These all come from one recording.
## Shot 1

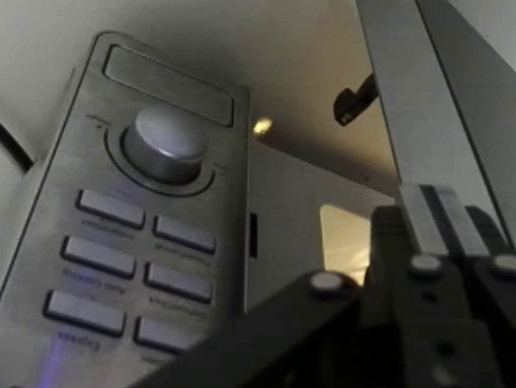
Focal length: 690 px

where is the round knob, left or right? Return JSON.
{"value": "left"}
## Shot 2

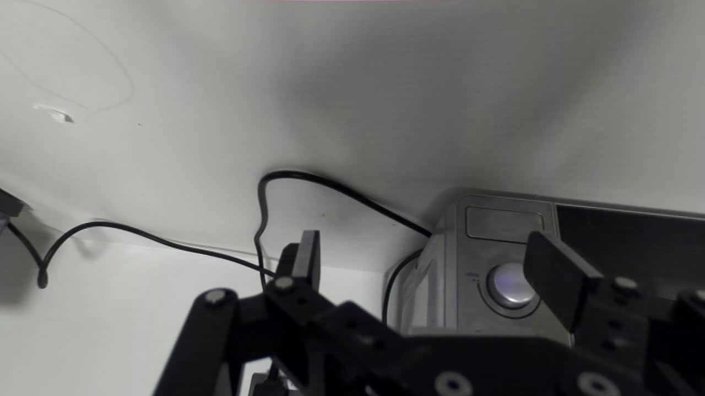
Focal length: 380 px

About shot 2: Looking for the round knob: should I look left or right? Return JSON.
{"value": "right"}
